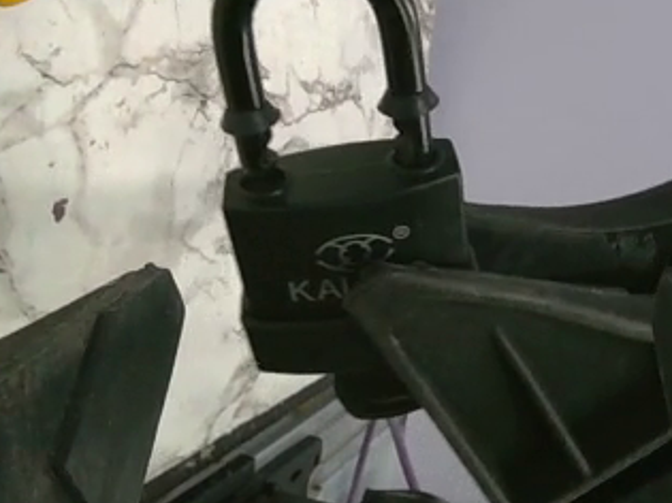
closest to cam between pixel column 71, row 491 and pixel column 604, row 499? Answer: pixel column 71, row 491
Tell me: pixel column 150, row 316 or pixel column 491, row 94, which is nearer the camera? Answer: pixel column 150, row 316
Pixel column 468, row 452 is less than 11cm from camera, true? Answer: no
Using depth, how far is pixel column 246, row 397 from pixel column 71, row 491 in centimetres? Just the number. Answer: 40.6
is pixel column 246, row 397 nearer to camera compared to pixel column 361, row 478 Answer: yes
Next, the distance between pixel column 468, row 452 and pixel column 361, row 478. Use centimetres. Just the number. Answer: 56.0
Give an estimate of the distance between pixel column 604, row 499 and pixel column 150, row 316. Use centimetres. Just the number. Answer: 13.3
